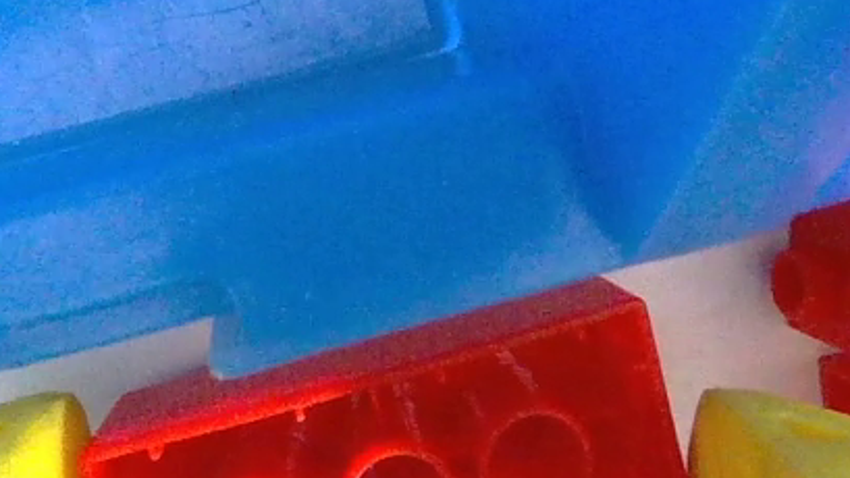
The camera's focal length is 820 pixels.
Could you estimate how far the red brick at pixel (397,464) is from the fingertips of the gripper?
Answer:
It's 0.7 cm.
